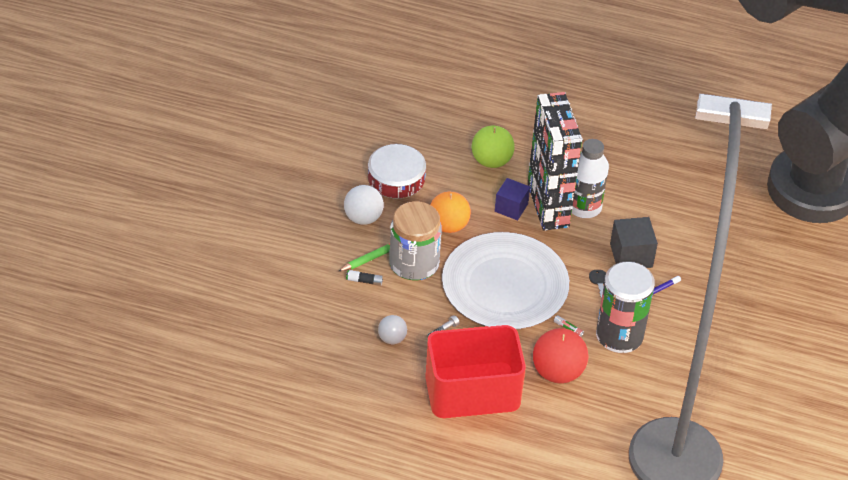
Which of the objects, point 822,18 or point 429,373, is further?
point 822,18

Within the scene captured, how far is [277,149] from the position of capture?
276.1cm

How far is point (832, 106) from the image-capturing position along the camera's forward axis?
256.3cm

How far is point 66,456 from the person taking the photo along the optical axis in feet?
7.80

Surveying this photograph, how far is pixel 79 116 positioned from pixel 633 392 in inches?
37.20

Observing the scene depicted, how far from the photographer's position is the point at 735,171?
2187mm

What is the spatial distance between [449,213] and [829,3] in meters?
0.60

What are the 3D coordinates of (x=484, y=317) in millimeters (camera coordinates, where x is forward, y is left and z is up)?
(2544, -83, -107)

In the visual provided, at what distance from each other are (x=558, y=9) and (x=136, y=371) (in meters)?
0.97

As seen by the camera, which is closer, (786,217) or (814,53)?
(786,217)

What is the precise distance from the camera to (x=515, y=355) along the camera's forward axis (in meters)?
2.45

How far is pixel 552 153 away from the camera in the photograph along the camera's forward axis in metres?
2.55

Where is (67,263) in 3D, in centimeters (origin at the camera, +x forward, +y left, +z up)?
(259.6, 50.1, -3.3)

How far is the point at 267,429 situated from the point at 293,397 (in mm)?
62

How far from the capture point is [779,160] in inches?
107.76

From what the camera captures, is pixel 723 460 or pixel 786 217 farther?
pixel 786 217

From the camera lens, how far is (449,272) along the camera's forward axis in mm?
2595
